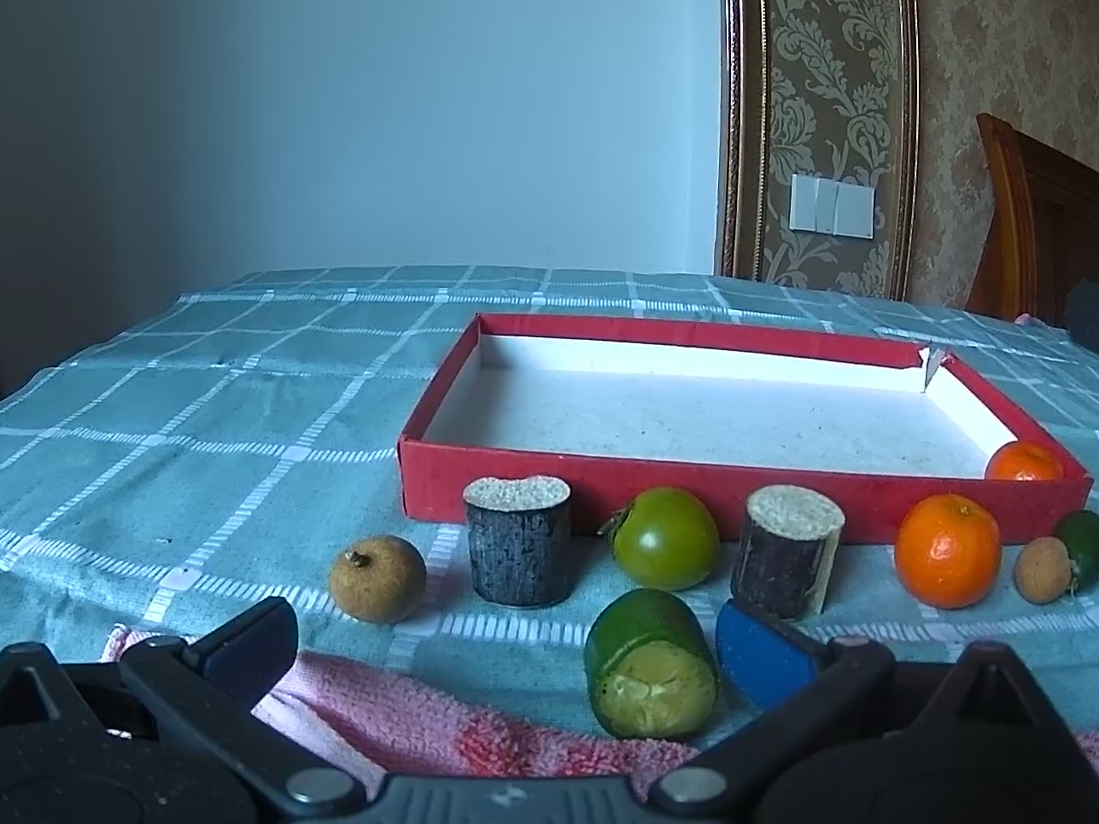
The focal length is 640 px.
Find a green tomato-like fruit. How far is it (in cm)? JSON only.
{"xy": [665, 540], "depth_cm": 19.7}
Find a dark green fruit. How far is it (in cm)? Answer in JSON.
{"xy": [646, 656], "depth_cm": 14.1}
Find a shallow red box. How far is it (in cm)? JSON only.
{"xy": [609, 406], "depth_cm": 34.3}
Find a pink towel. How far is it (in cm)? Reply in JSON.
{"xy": [371, 721], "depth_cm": 13.9}
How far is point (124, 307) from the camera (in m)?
0.87
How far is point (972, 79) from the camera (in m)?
0.86
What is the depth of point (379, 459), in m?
0.29
